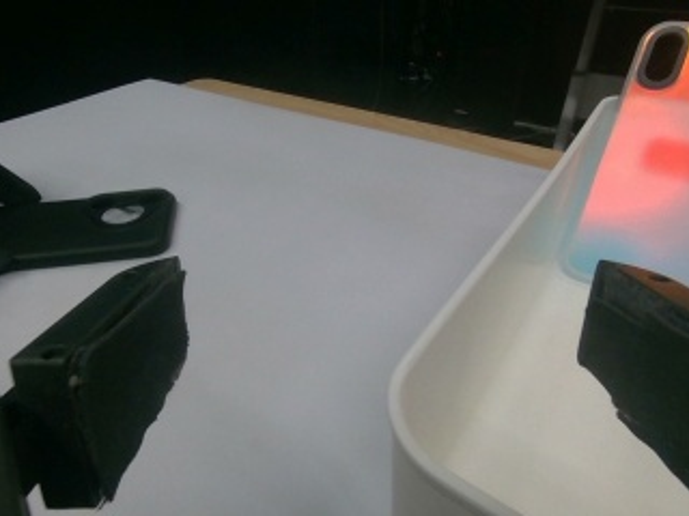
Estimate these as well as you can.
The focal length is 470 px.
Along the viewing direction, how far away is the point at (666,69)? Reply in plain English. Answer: The point at (666,69) sits 258 millimetres from the camera.
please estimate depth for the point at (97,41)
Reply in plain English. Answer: Looking through the camera, the point at (97,41) is about 1182 millimetres away.
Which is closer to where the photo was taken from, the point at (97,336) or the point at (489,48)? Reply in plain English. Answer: Weighing the point at (97,336) against the point at (489,48) for camera distance, the nearer is the point at (97,336).
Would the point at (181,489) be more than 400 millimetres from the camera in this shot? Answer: No
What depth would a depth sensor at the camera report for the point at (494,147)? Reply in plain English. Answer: The camera sees the point at (494,147) at a depth of 498 millimetres.
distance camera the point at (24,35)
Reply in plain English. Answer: Seen from the camera, the point at (24,35) lies at a depth of 1022 millimetres.
